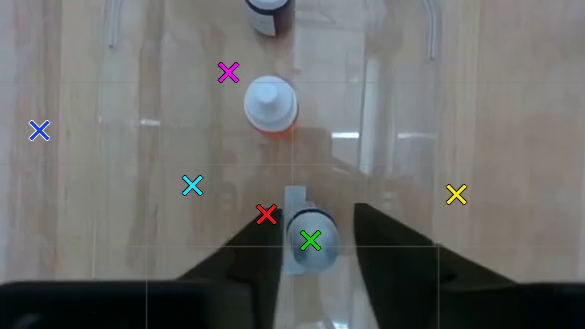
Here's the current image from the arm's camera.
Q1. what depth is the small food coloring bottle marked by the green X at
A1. Looks like 10.2cm.

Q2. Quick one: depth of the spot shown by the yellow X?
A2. 13.8cm.

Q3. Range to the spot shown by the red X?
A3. I'd say 9.3cm.

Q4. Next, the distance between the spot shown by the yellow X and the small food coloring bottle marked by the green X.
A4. It comes to 7.5cm.

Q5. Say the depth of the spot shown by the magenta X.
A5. 13.8cm, roughly.

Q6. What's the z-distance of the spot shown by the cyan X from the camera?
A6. 13.9cm from the camera.

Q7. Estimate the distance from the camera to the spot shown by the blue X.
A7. The camera is 13.9cm from the spot shown by the blue X.

